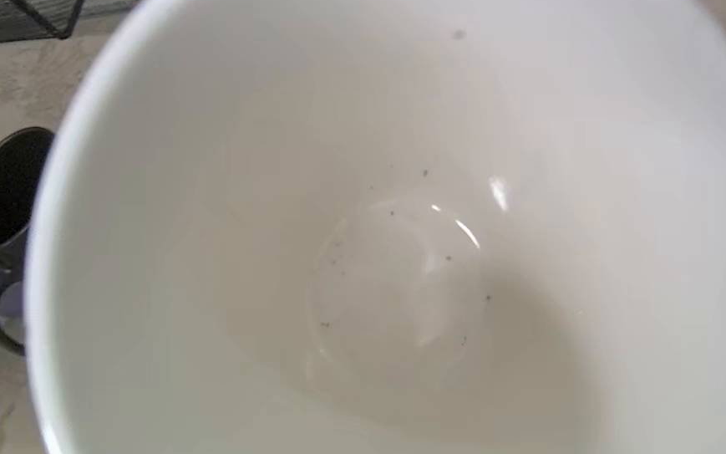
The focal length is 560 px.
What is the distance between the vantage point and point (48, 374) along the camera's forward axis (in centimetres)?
5.9

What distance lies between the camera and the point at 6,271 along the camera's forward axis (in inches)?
13.95

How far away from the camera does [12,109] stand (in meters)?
0.598

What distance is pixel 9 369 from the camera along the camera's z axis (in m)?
0.434
